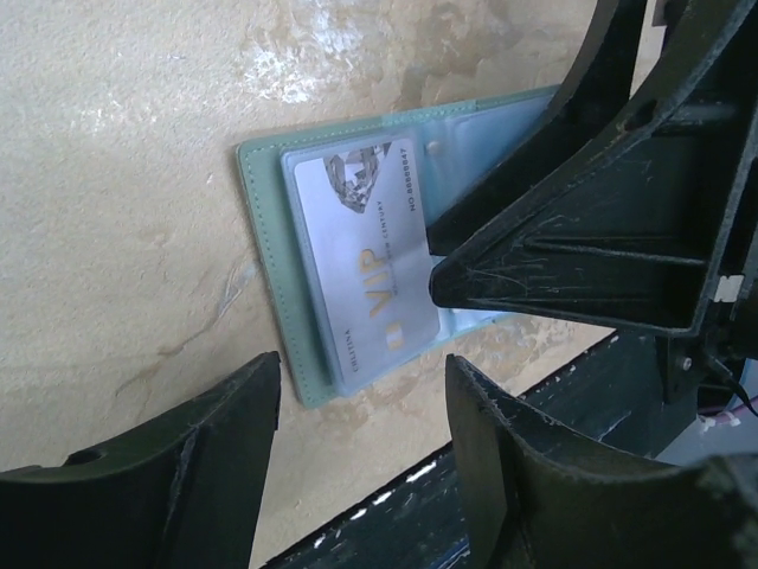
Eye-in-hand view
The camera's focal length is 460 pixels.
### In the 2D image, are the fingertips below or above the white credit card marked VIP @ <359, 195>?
below

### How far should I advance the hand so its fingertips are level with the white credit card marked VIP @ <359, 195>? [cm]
5.8

